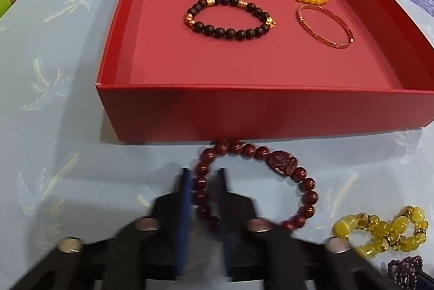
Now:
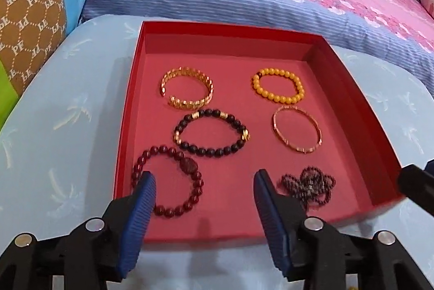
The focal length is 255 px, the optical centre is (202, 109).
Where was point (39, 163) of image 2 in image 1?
[24, 55]
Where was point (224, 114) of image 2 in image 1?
[243, 3]
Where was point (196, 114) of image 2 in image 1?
[211, 0]
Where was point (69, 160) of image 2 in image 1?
[59, 47]
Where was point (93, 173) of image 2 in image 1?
[87, 56]
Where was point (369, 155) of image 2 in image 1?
[405, 59]
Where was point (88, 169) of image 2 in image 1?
[80, 53]
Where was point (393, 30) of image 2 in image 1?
out of view
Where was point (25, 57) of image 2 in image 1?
out of view
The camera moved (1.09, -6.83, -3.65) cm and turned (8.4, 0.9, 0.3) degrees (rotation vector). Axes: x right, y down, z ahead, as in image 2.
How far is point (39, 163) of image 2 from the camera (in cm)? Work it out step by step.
In image 1: (24, 55)
Lens distortion: too large to triangulate
Depth ~ 19.9 cm
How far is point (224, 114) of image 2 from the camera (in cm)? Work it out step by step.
In image 1: (243, 3)
Lens distortion: too large to triangulate
Depth ~ 25.6 cm
